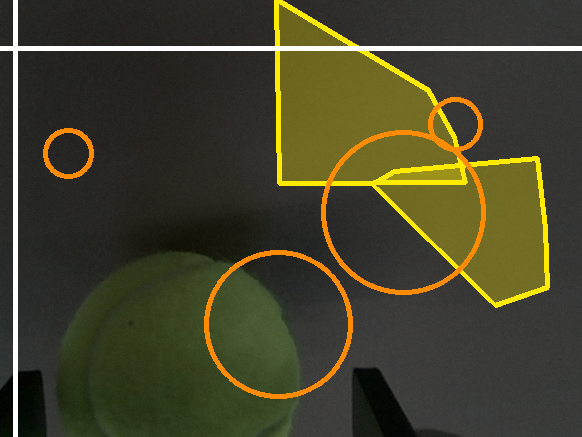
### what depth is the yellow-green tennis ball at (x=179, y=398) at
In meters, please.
Approximately 0.123 m.

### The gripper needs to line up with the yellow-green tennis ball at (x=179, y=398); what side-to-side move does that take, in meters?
Left: 0.002 m.

